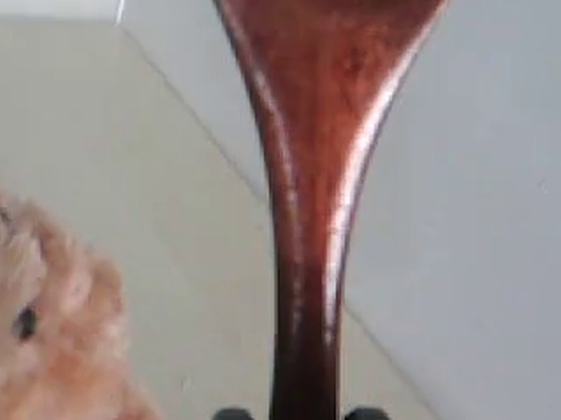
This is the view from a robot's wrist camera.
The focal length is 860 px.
Estimate how far pixel 25,362 lies from pixel 517,44 in the physical scene. Roughly is fine. Tell me briefly.
=> My estimate is 12 inches.
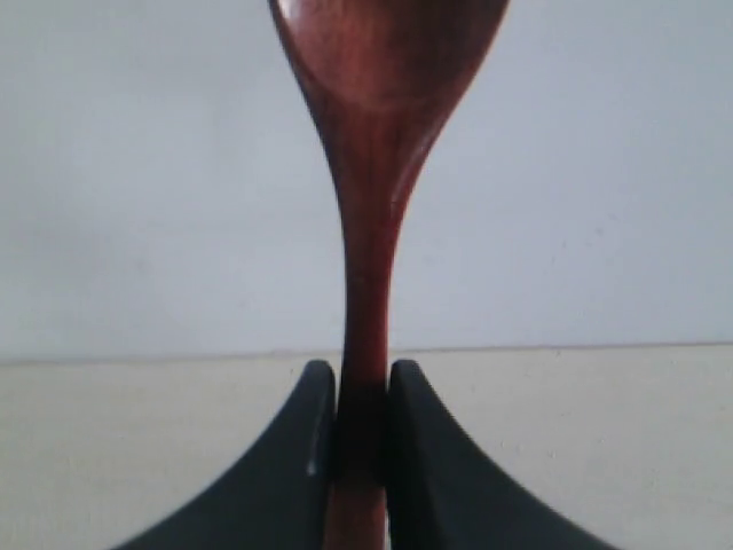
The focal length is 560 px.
Estimate how far pixel 665,86 lies from pixel 442,61 in the physical scene. Roughly is fine. Tell me briefly.
=> My estimate is 9 inches.
